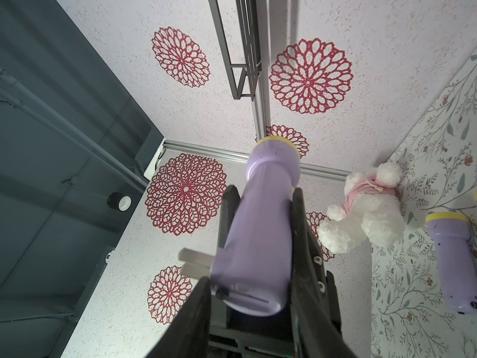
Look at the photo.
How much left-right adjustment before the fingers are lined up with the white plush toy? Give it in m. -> right by 0.244
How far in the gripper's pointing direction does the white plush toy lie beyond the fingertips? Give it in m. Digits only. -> 0.277
